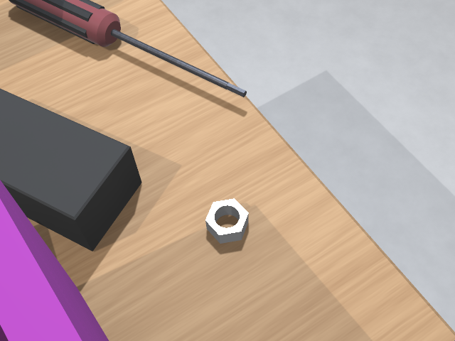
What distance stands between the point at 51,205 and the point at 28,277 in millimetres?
116

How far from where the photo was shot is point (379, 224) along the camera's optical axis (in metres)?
1.112

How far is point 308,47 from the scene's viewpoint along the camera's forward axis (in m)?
1.372

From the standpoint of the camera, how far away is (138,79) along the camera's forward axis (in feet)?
0.974

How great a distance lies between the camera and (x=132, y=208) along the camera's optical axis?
0.256 m

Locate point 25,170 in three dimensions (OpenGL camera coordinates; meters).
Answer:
(-0.082, 0.000, -0.232)

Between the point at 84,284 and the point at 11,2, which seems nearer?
the point at 84,284

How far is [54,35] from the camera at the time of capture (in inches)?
12.46

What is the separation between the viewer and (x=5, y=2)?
333 mm

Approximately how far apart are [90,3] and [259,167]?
0.419 feet

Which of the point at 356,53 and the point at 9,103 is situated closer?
the point at 9,103

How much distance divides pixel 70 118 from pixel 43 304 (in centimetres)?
18.9

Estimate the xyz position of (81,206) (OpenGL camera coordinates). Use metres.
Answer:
(-0.057, -0.014, -0.222)

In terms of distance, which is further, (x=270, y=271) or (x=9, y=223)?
(x=270, y=271)

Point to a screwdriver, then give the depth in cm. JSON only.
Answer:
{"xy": [104, 30], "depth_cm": 29.6}

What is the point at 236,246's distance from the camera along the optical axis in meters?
0.244

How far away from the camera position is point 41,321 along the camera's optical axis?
106 millimetres

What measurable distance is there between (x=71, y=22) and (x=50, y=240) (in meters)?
0.121
